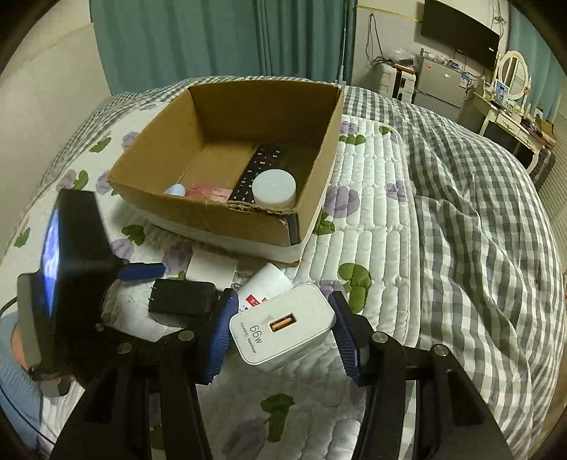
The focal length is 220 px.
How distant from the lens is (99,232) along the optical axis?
0.272 feet

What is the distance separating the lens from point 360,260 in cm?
20.1

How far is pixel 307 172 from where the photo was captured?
28.5 cm

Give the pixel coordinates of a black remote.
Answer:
[260,170]

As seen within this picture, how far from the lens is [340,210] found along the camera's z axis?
24.4cm

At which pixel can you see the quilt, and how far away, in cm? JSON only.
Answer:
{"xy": [372, 212], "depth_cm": 22.8}

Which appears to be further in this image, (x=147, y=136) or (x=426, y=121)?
(x=426, y=121)

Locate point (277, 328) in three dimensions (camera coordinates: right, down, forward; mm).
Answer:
(-2, 41, 92)

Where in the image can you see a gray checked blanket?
[478, 212]

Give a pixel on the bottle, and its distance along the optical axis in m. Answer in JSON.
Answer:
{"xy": [264, 283], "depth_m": 0.197}

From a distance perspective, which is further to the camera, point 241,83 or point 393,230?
point 241,83

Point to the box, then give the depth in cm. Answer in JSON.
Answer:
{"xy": [227, 216], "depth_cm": 15.4}

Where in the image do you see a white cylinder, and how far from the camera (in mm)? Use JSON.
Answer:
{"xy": [275, 188], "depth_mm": 159}

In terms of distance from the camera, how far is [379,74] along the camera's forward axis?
1.183m

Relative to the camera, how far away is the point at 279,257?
0.679ft

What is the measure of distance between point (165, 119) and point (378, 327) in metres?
0.337

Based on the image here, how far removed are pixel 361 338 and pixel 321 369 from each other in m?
0.089

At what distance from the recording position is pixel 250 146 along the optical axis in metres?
0.318

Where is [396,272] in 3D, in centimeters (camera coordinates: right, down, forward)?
(10.0, 3.2, 17.3)

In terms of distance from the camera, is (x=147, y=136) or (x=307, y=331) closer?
(x=307, y=331)

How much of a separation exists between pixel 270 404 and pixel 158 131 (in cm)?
32.5

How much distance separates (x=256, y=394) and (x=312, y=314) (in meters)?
0.112

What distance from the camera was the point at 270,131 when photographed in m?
0.295
